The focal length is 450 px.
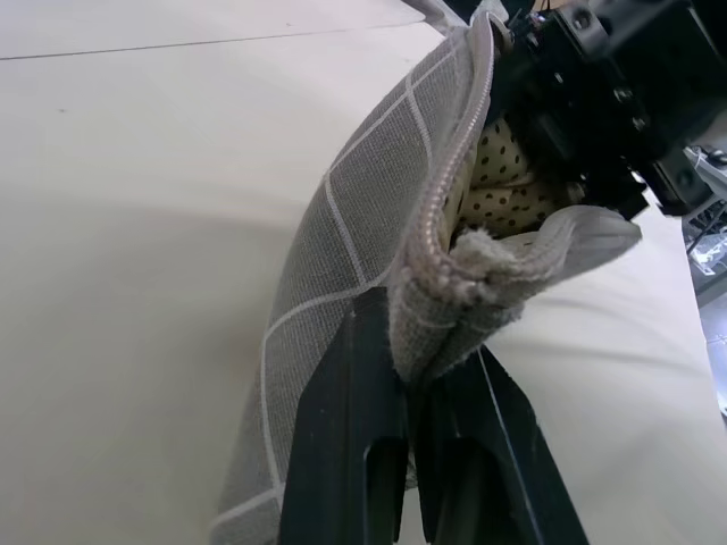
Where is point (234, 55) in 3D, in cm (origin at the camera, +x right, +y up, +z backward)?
(-8.0, 13.7, -27.8)

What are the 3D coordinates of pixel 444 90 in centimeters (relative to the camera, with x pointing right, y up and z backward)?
(1.9, 4.3, -10.4)

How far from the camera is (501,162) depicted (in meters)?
0.14

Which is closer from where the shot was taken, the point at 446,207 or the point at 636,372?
the point at 446,207

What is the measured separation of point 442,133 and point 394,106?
2.2 centimetres

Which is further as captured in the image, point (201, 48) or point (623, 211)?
point (201, 48)

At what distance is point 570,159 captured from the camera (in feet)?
0.47

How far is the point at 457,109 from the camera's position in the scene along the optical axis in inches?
3.78

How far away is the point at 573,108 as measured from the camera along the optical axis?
0.14 meters

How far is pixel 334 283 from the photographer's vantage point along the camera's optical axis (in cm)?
10.6

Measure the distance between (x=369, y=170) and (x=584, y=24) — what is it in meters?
0.08

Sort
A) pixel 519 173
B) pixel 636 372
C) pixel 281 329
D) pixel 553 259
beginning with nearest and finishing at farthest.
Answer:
pixel 553 259 < pixel 281 329 < pixel 519 173 < pixel 636 372

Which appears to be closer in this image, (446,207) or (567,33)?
(446,207)

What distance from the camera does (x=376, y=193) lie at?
108mm

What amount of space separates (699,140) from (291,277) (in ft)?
0.42

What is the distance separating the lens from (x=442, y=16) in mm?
575

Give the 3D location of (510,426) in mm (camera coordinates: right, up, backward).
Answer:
(20, -21, -60)

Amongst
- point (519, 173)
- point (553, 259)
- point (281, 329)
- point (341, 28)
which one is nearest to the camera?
point (553, 259)

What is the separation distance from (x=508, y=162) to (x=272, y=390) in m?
0.10

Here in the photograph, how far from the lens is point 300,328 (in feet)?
0.35

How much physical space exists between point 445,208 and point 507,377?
27 millimetres

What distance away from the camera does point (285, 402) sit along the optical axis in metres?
0.10

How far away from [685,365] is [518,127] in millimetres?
215
